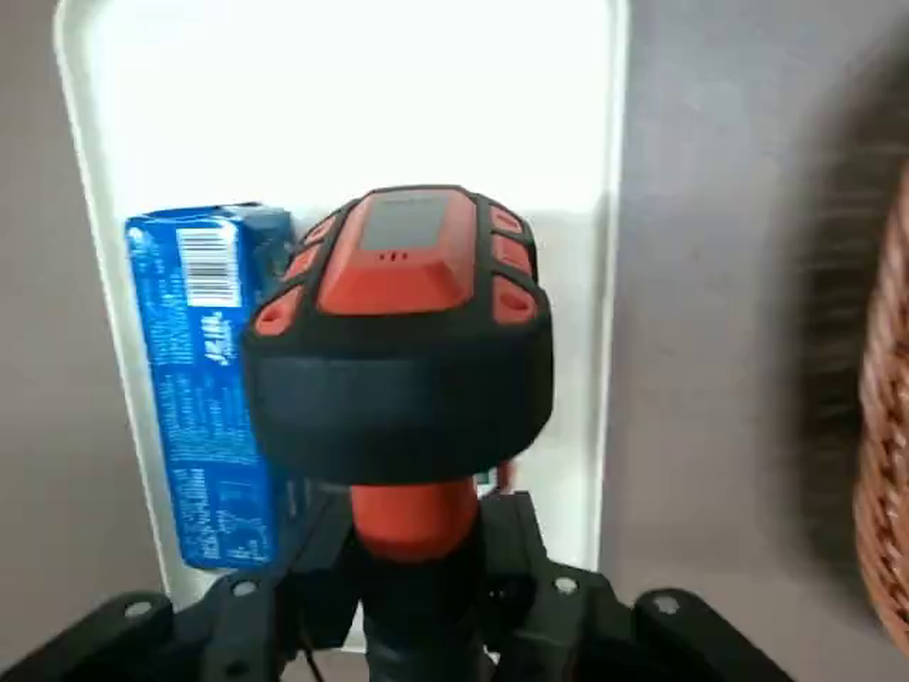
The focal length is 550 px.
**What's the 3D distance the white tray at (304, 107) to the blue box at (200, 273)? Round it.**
10 centimeters

